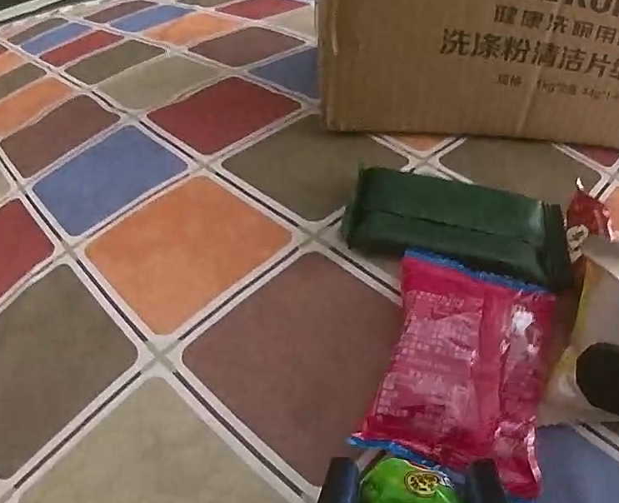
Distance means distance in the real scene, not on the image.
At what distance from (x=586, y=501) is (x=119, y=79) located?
0.361 metres

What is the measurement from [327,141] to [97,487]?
186 millimetres

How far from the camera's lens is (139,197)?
22.9 cm

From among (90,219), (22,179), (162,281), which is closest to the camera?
(162,281)

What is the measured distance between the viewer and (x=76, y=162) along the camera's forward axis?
10.12 inches

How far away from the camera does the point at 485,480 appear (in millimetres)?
95

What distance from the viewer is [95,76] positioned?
34.4cm

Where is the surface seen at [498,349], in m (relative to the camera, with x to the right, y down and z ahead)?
(0.056, 0.029, 0.143)

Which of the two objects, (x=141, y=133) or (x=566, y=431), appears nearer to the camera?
(x=566, y=431)

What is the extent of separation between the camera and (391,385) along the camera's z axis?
0.447ft

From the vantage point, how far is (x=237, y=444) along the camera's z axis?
14.1 centimetres

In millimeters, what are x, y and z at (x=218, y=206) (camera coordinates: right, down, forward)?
(-39, -20, 219)

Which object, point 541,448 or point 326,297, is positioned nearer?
point 541,448

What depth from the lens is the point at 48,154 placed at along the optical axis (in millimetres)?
267

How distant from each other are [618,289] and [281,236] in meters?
0.126

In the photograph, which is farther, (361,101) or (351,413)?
(361,101)

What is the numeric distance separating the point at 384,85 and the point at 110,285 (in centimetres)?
14.8

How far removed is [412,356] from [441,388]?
1.3cm

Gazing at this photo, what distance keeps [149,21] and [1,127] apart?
7.42 inches

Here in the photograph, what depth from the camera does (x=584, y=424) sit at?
0.450 feet

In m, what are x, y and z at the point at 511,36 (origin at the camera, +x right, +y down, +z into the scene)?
(0.087, -0.103, 0.210)

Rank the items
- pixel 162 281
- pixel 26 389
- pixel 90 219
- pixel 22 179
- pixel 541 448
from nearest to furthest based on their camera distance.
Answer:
1. pixel 541 448
2. pixel 26 389
3. pixel 162 281
4. pixel 90 219
5. pixel 22 179

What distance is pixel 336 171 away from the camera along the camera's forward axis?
234 millimetres
